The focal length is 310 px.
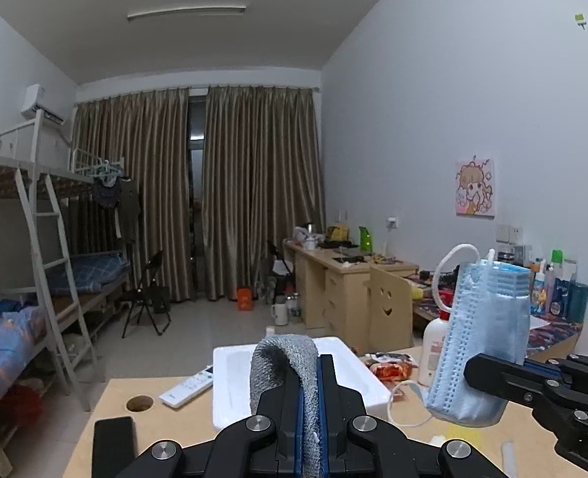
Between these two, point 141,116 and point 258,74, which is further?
point 258,74

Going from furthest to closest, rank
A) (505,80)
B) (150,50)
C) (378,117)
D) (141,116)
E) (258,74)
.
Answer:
(258,74) → (141,116) → (150,50) → (378,117) → (505,80)

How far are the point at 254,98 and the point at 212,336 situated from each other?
9.496 ft

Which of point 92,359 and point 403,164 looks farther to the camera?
point 403,164

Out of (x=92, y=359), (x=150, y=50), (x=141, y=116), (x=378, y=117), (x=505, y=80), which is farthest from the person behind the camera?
(x=141, y=116)

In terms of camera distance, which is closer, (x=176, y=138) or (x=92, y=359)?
(x=92, y=359)

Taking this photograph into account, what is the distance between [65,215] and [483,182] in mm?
4187

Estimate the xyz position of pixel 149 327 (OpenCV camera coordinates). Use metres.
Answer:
(-1.461, 0.837, 2.707)

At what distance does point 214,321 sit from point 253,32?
3163 mm

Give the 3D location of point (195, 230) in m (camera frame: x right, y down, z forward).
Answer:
(-1.245, -0.126, 3.735)

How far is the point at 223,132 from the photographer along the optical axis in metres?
3.552

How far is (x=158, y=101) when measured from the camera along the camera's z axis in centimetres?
333.7

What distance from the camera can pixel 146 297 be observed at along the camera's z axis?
2.688 m

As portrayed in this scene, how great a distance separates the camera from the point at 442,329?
1.644 ft

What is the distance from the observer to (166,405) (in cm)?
46.9

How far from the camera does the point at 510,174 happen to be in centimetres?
116.2

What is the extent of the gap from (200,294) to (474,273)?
393.8 centimetres

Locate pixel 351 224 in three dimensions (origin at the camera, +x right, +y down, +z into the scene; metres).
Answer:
(0.578, -0.153, 3.059)

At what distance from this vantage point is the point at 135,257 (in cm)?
339.1

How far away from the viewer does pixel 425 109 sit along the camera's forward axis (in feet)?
5.834

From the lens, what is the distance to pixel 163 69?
3.331 m

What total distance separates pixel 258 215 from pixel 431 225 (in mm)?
2312

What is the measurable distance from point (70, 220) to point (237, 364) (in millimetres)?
3966
